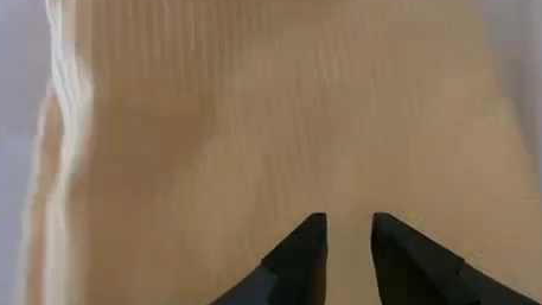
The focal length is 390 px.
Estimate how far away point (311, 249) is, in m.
0.079
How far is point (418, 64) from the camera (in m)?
0.176
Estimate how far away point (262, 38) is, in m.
0.159
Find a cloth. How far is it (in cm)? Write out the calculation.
Pixel: (276, 93)
Endpoints: (36, 158), (529, 158)
Apparent span = 529 − 36 = 493 px
Actual span ≈ 20.0 cm
Depth = focal length × actual span / apparent span = 390 × 20.0 / 493 = 15.8 cm
